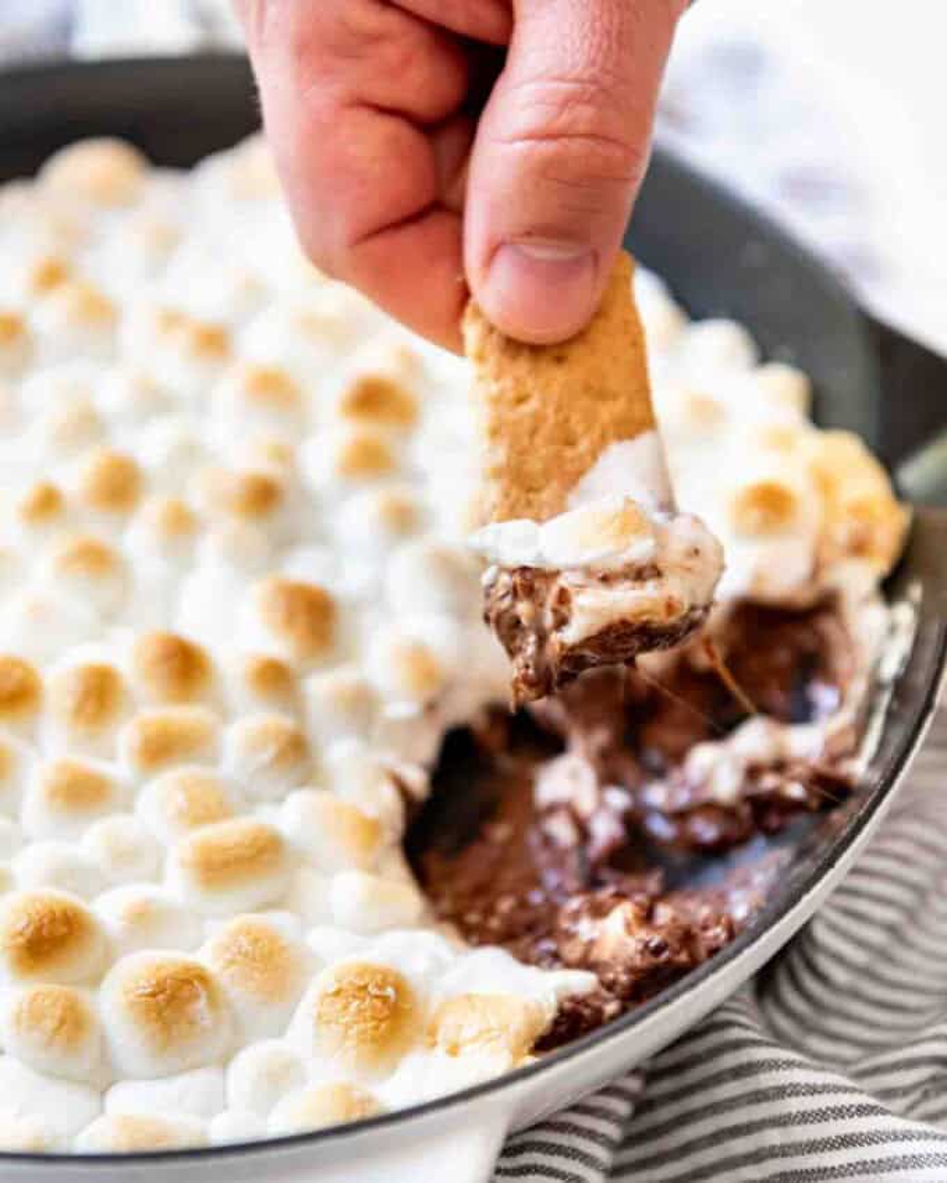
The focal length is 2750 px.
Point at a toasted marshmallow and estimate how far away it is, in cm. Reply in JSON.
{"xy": [163, 1015], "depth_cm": 38.9}
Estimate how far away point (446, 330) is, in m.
0.44
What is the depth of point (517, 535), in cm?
40.7
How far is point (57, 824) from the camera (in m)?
0.42
